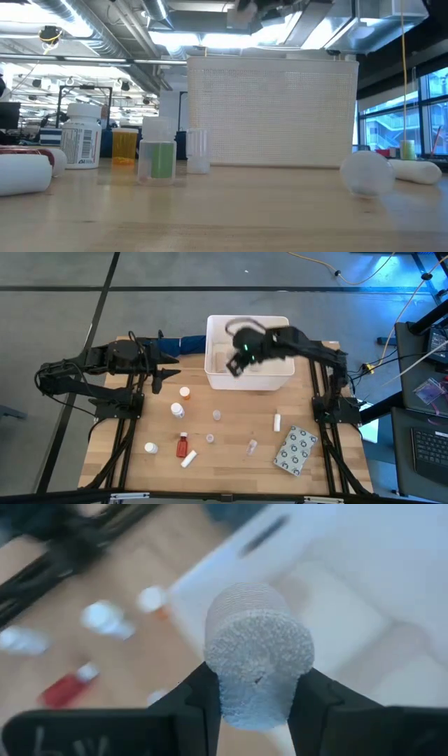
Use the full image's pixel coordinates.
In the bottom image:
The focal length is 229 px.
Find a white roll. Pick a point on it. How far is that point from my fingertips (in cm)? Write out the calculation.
Where the fingertips would meet: at (245, 668), depth ≈ 10.9 cm
White roll: at (258, 654), depth ≈ 8.3 cm
Ahead = object depth − fingertip depth = 8.3 − 10.9 = -2.6 cm
Right of the fingertips ≈ 0.2 cm
Down from the fingertips ≈ -1.0 cm
Total distance = √(ahead² + right² + down²) = √((-2.6)² + 0.2² + (-1.0)²) = 2.8 cm
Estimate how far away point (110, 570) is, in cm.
49.2
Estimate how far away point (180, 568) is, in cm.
47.7
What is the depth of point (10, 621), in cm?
48.4
